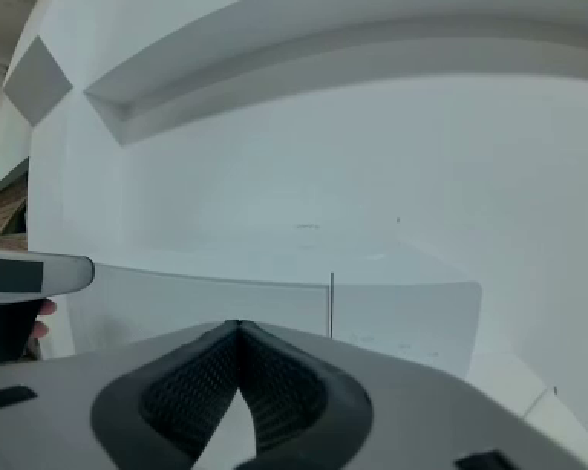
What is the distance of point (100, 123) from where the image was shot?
0.501 meters

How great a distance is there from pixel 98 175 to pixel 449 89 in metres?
0.923

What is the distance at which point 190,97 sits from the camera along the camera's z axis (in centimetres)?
51.5

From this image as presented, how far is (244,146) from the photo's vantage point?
493mm

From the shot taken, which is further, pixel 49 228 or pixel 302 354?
pixel 49 228

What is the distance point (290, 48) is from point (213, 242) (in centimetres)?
50.6

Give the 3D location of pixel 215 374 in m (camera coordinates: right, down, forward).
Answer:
(-0.029, 0.057, 0.084)

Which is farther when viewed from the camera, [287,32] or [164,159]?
[164,159]

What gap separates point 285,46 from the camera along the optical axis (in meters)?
0.448

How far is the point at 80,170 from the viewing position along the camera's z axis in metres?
0.459

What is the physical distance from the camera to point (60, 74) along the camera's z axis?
35.3 centimetres

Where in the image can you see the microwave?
(262, 296)

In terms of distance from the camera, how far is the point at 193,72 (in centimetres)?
50.0

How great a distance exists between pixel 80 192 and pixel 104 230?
13.7 centimetres

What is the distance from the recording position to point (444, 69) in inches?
15.17

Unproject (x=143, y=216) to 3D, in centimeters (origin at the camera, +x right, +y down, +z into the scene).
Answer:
(-43.3, -4.5, 57.5)

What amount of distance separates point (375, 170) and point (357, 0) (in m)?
0.355
